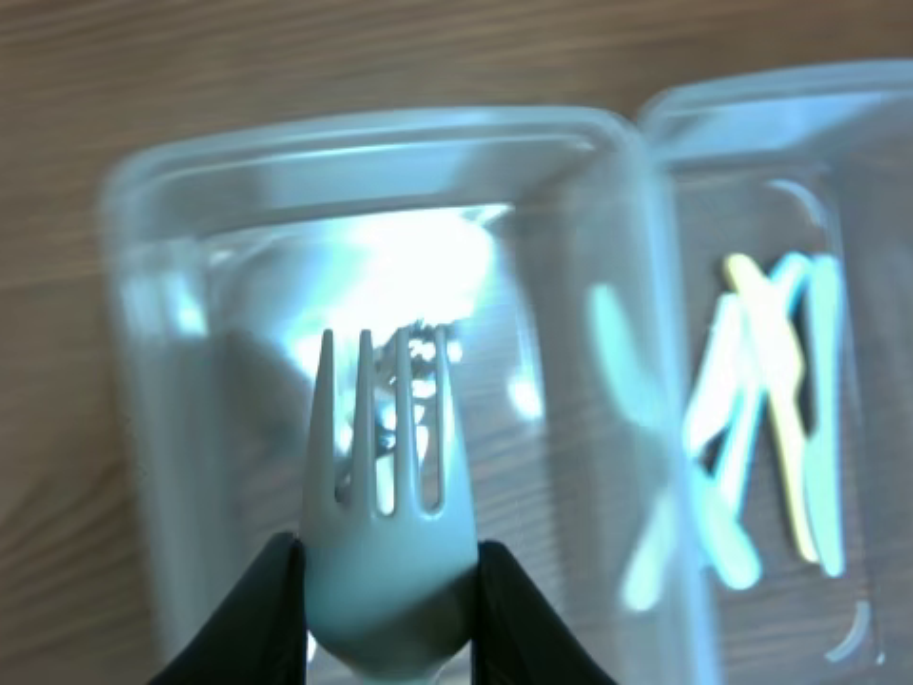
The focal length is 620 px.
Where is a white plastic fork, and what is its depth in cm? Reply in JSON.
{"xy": [390, 564], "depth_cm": 8.6}
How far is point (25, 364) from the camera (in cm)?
28.9
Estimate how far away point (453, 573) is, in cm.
8.7
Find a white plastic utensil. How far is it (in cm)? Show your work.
Position in the image: (822, 305)
Endpoints: (823, 257), (825, 573)
Apparent size = sqrt((825 - 823)^2 + (573 - 257)^2) = 316 px
Real size ≈ 18.0 cm
Distance = focal length * real size / apparent size = 620 * 18.0 / 316 = 35.3 cm
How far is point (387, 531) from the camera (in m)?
0.088
